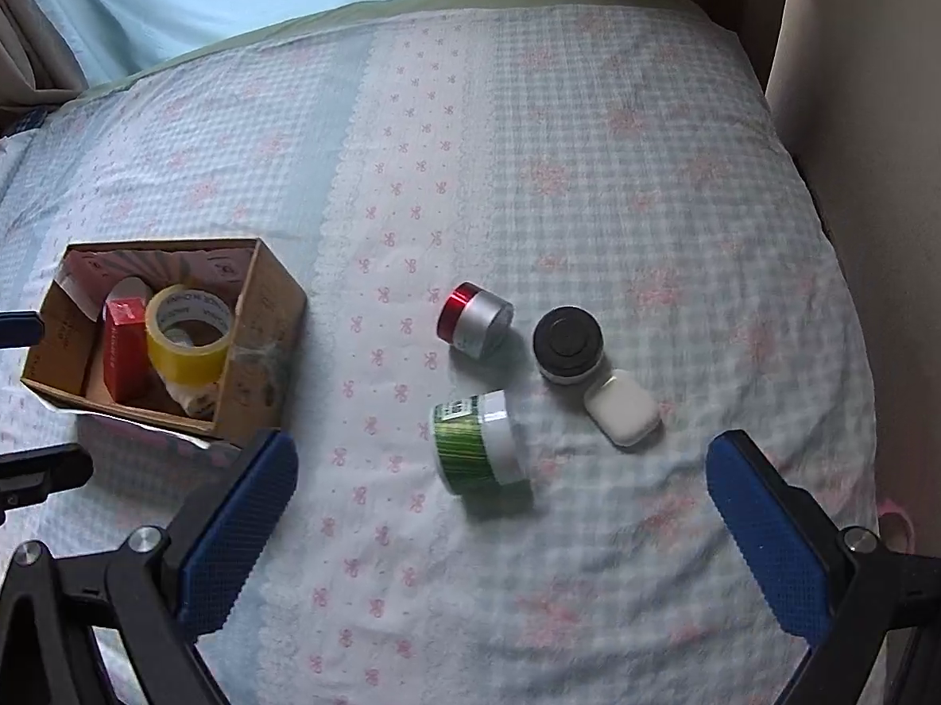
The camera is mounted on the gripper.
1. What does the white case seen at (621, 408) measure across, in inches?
Around 1.8 inches, I'd say.
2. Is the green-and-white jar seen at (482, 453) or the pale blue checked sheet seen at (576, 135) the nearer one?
Should be the green-and-white jar.
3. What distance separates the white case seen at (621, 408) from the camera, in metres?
Approximately 0.347 metres.
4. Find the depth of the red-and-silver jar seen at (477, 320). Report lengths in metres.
0.363 metres or so.
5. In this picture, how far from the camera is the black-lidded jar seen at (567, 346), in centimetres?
35.0 centimetres, roughly.
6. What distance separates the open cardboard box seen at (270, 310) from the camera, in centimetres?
Around 37.5 centimetres.
